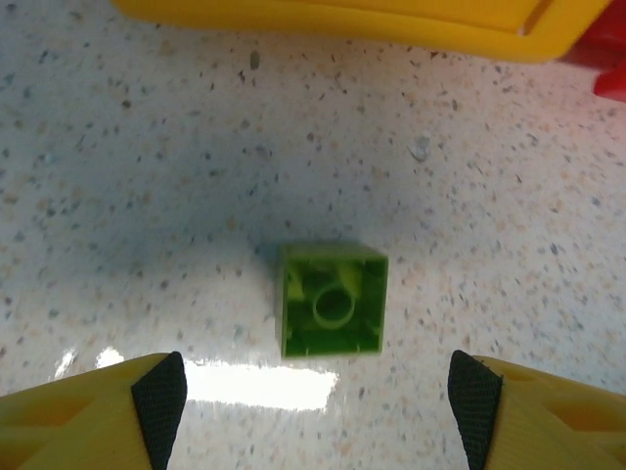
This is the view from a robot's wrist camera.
Q1. Let me know the depth of the spot at (85,196). [mm] Roughly is fine. Tell me briefly.
A1. Maybe 116 mm.

Q2. The spot at (585,175) and the lime green lego: which of them is farther from the lens? Tell me briefly.
A2. The farther one is the spot at (585,175).

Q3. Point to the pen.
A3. No pen in view, so I can't say.

